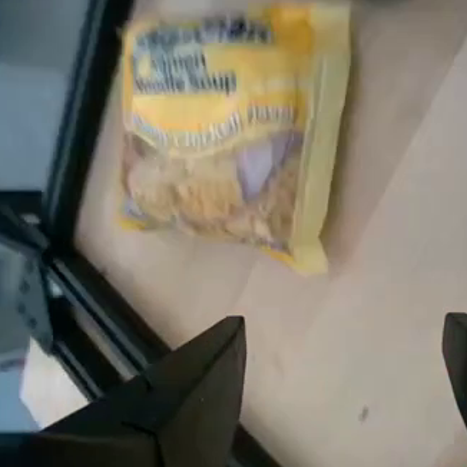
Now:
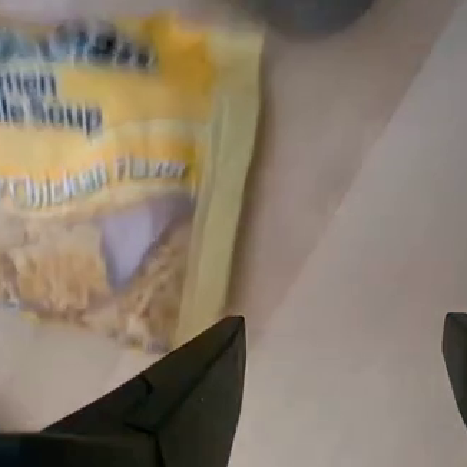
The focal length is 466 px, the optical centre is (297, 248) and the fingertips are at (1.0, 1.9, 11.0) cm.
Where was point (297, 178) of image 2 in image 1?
[381, 116]
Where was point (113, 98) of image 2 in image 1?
[244, 65]
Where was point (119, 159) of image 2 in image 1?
[248, 109]
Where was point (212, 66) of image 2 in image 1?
[313, 34]
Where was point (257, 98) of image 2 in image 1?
[348, 54]
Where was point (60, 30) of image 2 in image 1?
[207, 21]
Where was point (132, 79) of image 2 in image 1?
[256, 50]
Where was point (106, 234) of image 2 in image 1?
[241, 163]
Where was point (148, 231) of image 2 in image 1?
[270, 159]
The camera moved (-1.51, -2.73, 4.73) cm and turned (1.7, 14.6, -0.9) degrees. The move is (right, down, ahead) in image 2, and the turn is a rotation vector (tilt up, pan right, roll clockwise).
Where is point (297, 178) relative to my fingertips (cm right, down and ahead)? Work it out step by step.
Match in image 1: (381, 116)
Lens distortion: small
Corrected for the turn = (381, 116) rotated by (-1.7, -14.6, 0.9) degrees = (263, 133)
Parallax in y = 133 - 178 = -45 px
Pixels from centre = 133 - 248 = -115 px
Depth = (focal length · move down - pixels from centre · move ahead) / parallax = (466 · (-2.73) - (-115) · 4.73) / (-45) = (-1272.18 - (-543.95)) / (-45) = -728.23 / (-45) = 16.2 cm
Right of the camera = (x - centre x) · depth / focal length = (297 - 297) · 16.2 / 466 = 0.0 cm
Down from the camera = (y - centre y) · depth / focal length = (178 - 248) · 16.2 / 466 = -2.4 cm
Offset = (right, down, depth) - fingertips = (0.0, -2.4, 16.2) - (1.0, 1.9, 11.0) = (-1.0, -4.3, 5.2) cm
Between the fingers? no
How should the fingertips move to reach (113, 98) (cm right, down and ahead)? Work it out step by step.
Match in image 1: (244, 65)
Lens distortion: small
Corrected for the turn = (244, 65) rotated by (-1.7, -14.6, 0.9) degrees = (122, 68)
Parallax in y = 68 - 98 = -30 px
Pixels from centre = 68 - 248 = -180 px
Depth = (focal length · move down - pixels from centre · move ahead) / parallax = (466 · (-2.73) - (-180) · 4.73) / (-30) = (-1272.18 - (-851.4)) / (-30) = -420.78 / (-30) = 14.0 cm
Right of the camera = (x - centre x) · depth / focal length = (113 - 297) · 14.0 / 466 = -5.5 cm
Down from the camera = (y - centre y) · depth / focal length = (98 - 248) · 14.0 / 466 = -4.5 cm
Offset = (right, down, depth) - fingertips = (-5.5, -4.5, 14.0) - (1.0, 1.9, 11.0) = (-6.5, -6.4, 3.0) cm
Between the fingers? no
